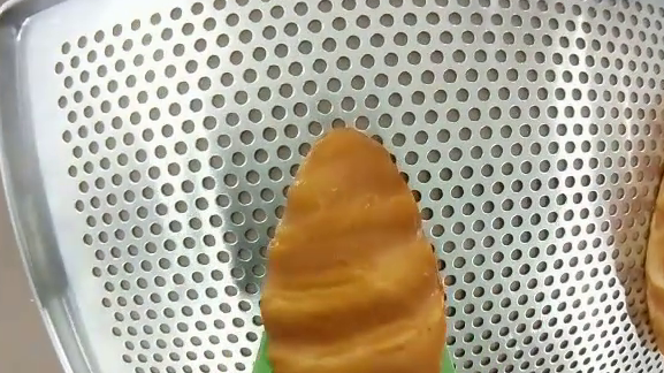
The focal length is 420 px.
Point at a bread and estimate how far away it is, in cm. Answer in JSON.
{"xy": [353, 303], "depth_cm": 10.7}
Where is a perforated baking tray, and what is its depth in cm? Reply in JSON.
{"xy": [166, 88], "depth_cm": 13.1}
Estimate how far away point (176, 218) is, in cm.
14.5
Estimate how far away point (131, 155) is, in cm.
13.6
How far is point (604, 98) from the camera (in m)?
0.142
